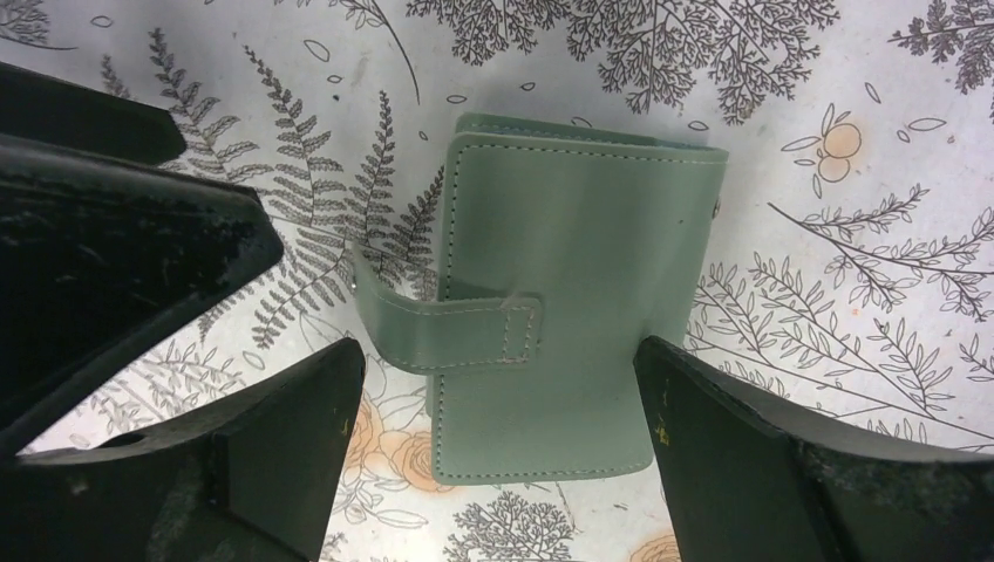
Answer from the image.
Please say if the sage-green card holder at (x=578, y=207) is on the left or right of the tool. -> For the sage-green card holder at (x=578, y=207), it's right.
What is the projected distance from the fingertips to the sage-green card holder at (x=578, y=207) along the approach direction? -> About 0.018 metres along the axis.
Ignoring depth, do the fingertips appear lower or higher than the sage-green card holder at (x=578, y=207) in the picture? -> In the picture, the fingertips appear lower than the sage-green card holder at (x=578, y=207).
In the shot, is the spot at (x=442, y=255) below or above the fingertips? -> The spot at (x=442, y=255) appears above the fingertips in the shot.
